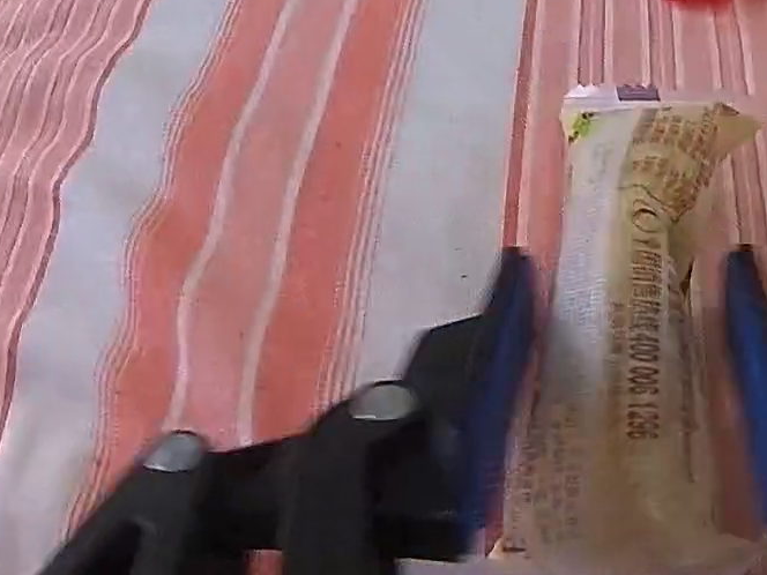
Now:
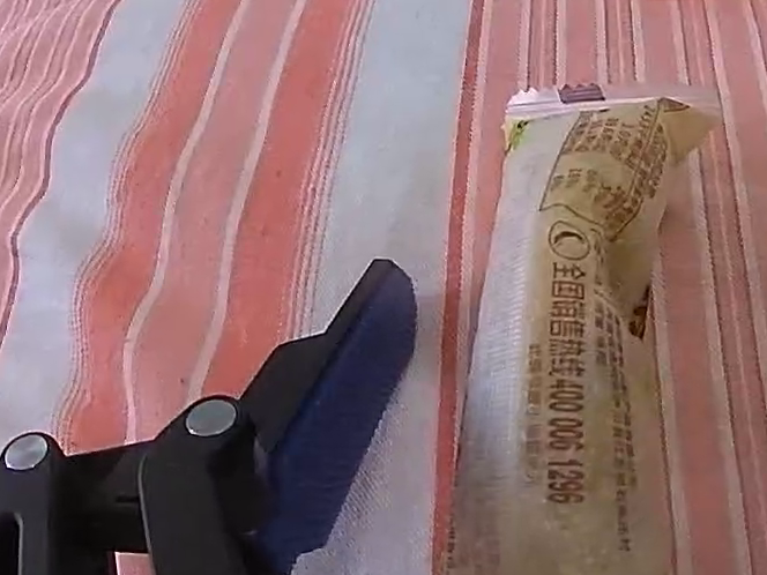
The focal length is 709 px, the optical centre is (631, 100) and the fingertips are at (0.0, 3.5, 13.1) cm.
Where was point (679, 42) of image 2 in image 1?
[715, 54]
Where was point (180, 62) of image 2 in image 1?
[236, 30]
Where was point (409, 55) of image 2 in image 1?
[466, 44]
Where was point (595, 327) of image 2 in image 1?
[667, 291]
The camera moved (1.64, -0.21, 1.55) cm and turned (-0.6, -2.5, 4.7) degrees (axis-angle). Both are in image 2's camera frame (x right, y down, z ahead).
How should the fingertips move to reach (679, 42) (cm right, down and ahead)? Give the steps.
Same point in image 1: (715, 54)
Lens distortion: small
With the camera's turn undone = (715, 54) rotated by (0.6, 2.5, -4.7) degrees = (742, 38)
Parallax in x = 742 - 679 = 63 px
Pixels from centre = 742 - 631 = 111 px
Depth = (focal length * move right - pixels from centre * move ahead) / parallax = (709 * 1.64 - 111 * 1.55) / 63 = (1162.76 - 172.05) / 63 = 990.71 / 63 = 15.7 cm
Right of the camera = (x - centre x) * depth / focal length = (679 - 631) * 15.7 / 709 = 1.1 cm
Down from the camera = (y - centre y) * depth / focal length = (42 - 100) * 15.7 / 709 = -1.3 cm
From the fingertips = (right, down, depth) - fingertips = (1.1, -1.3, 15.7) - (0.0, 3.5, 13.1) = (1.1, -4.8, 2.6) cm
Would closing now pinch that exact spot? no
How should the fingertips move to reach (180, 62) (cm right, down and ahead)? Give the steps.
Same point in image 1: (236, 30)
Lens distortion: too large to triangulate
Estimated depth: about 15.2 cm
Right of the camera: about -11.3 cm
Down from the camera: about -1.0 cm
From the fingertips = (right, down, depth) - fingertips = (-11.3, -1.0, 15.2) - (0.0, 3.5, 13.1) = (-11.3, -4.5, 2.1) cm
Would closing now pinch that exact spot? no
